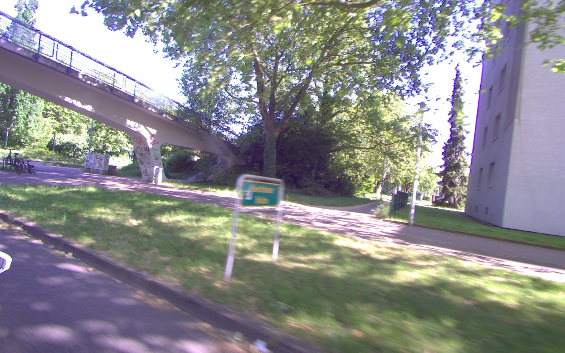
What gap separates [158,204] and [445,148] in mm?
30443

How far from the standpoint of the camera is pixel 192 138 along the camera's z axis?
74.6 feet

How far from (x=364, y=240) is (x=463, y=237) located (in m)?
4.61

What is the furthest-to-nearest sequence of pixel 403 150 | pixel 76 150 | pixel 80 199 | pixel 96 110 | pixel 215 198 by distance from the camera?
pixel 76 150
pixel 403 150
pixel 96 110
pixel 215 198
pixel 80 199

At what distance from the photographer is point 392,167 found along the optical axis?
31.7 m

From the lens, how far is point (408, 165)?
25736 mm

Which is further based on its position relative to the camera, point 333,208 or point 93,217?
point 333,208

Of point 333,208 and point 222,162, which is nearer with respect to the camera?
point 333,208

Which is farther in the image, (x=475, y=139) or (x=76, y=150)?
(x=76, y=150)

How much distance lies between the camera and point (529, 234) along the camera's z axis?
12348 mm

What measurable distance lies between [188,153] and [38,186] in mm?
16847

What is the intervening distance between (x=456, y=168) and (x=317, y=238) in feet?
91.5

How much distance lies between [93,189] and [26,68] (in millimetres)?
7136

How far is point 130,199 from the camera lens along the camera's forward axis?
29.4 ft

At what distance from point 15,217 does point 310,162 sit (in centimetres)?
2017

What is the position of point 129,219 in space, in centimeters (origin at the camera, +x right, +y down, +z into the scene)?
(-359, 78, 674)

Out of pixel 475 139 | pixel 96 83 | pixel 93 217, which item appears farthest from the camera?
pixel 475 139

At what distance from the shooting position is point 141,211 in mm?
7656

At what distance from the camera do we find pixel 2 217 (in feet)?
19.6

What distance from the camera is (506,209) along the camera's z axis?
13639mm

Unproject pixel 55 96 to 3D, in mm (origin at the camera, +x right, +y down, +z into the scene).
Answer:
(-11129, -4136, 14154)

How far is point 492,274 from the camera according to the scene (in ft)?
17.8

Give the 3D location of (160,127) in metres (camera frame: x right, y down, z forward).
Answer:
(-8.45, -3.72, 19.88)
